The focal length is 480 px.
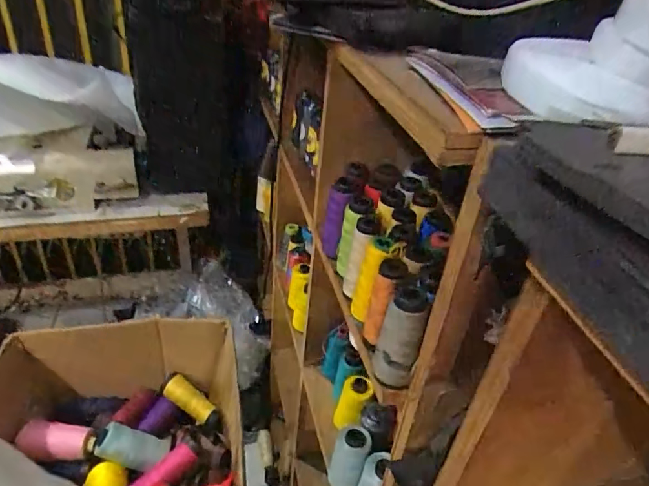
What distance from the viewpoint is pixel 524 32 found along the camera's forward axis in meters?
0.42

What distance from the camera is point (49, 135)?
117.5cm

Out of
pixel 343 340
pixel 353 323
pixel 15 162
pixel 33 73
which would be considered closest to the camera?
pixel 353 323

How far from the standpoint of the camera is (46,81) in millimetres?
1028

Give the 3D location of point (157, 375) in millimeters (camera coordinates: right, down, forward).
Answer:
(-307, 245, 883)

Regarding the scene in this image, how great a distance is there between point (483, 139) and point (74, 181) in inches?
44.42

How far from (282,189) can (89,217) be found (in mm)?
486

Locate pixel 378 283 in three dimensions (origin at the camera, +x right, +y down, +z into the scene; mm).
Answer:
(58, 42, 507)

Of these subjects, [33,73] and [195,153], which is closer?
[33,73]

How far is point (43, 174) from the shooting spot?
1.18 meters

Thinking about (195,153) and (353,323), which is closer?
(353,323)

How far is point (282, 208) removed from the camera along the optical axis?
1.22m

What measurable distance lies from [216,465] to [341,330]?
30.4 centimetres

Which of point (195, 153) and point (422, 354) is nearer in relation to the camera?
point (422, 354)

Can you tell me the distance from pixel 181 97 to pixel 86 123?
0.31 metres

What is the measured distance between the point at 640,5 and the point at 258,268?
134.4cm

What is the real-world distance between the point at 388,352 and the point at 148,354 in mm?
550

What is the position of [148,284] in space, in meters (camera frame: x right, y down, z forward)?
(-0.618, 0.146, 1.695)

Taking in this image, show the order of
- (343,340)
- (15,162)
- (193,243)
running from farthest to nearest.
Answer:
(193,243), (15,162), (343,340)

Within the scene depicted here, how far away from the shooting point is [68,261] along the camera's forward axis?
1.84 metres

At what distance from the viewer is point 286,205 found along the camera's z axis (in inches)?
47.54

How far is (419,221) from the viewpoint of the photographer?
1.943 ft

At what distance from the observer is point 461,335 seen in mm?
441
